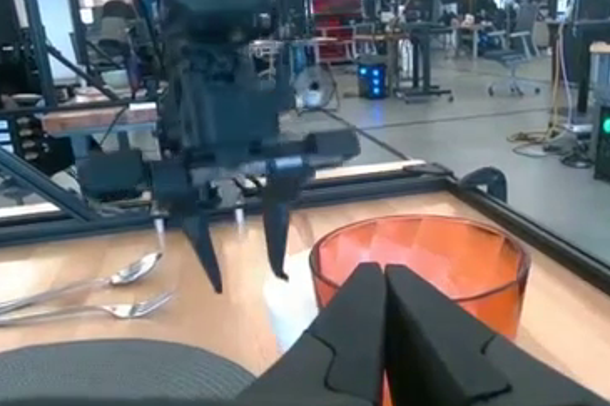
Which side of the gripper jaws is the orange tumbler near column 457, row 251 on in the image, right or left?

Right

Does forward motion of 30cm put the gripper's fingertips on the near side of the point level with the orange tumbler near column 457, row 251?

Nope

